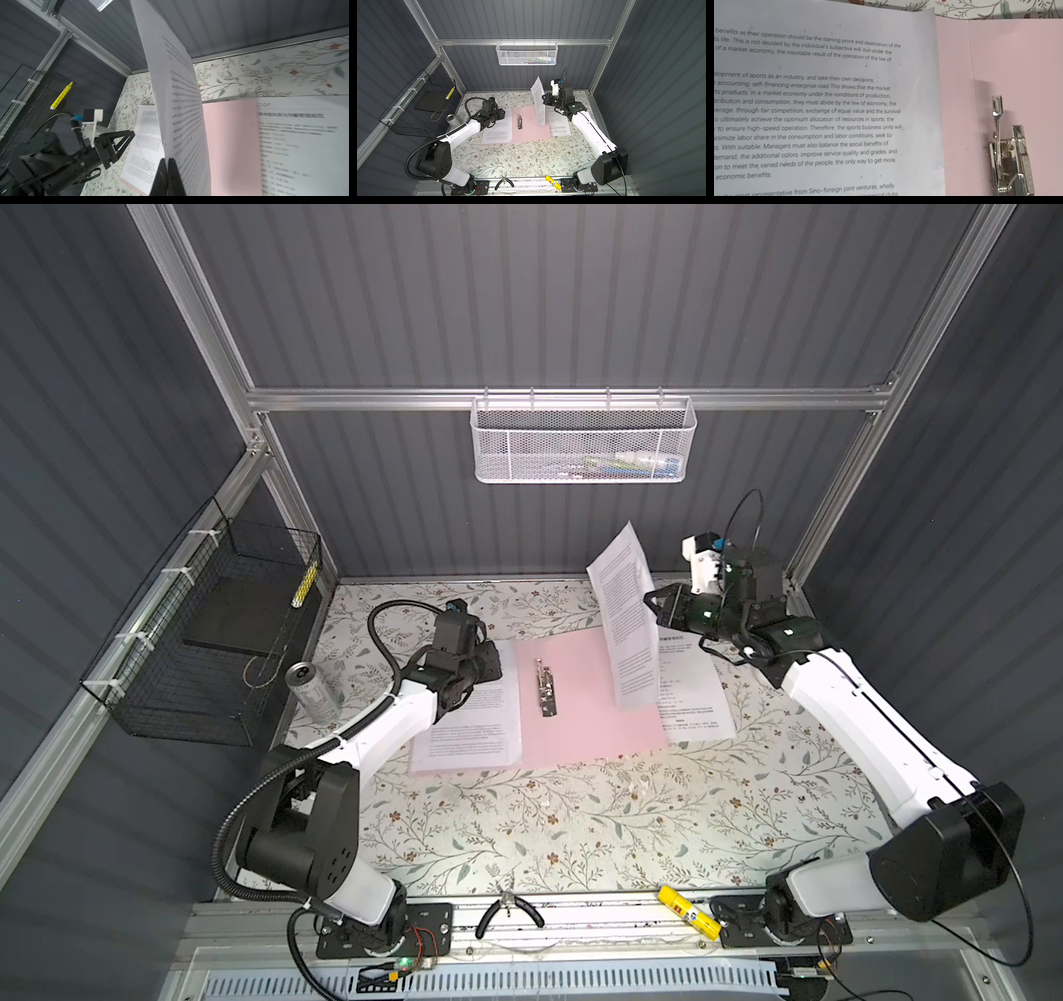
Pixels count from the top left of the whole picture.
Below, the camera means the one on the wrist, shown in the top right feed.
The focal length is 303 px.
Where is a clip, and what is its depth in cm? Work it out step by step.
Position in the image: (1009, 173)
Edges: (993, 181), (1031, 176)
Apparent size = √((1031 - 993)² + (181 - 176)²) = 38 px
Actual size ≈ 3.0 cm
Distance = focal length · actual size / apparent size = 303 · 3.0 / 38 = 23.9 cm
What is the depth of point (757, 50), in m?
0.216
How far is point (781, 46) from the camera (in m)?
0.222
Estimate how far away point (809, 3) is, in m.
0.234
